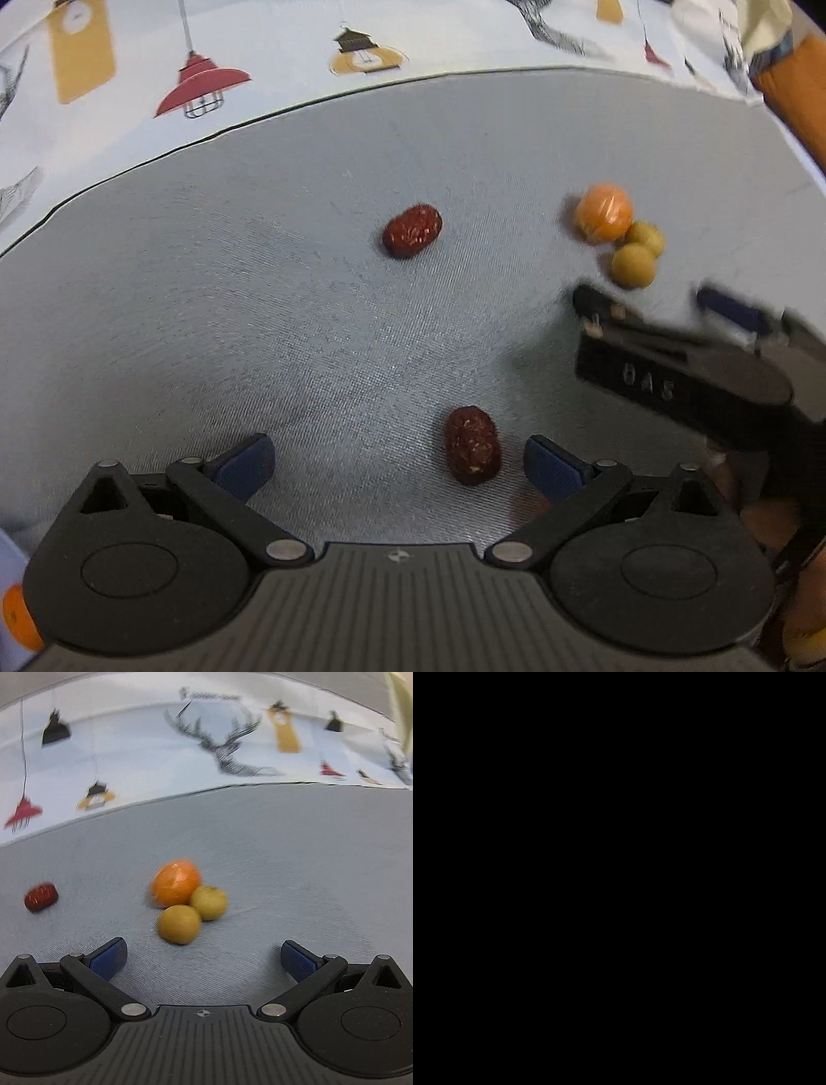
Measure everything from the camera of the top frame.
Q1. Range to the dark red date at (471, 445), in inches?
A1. Roughly 6 in from the viewpoint.

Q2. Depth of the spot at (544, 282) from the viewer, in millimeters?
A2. 188 mm, roughly.

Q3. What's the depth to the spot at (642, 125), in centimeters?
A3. The spot at (642, 125) sits about 27 cm away.

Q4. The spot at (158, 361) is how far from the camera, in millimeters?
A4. Around 155 mm.

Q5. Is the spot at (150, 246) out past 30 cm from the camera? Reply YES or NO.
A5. NO

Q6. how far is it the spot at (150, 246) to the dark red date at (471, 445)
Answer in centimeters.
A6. They're about 20 cm apart.

